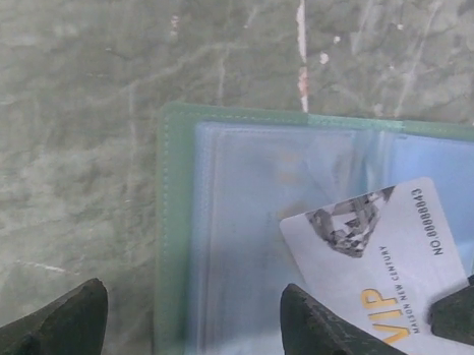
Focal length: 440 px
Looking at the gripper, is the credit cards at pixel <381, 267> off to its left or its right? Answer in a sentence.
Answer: In the photo, the credit cards at pixel <381, 267> is found to the right of the gripper.
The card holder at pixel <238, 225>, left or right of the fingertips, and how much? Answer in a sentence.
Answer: The sideways correction needed to align the end effector with the card holder at pixel <238, 225> is 1.7 centimeters right.
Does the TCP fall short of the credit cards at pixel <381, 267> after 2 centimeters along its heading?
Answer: no
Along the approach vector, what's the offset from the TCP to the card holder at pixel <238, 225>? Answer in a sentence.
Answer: Ignoring sideways offset, the card holder at pixel <238, 225> is ahead of the fingertips along the tool axis by 3.3 centimeters.
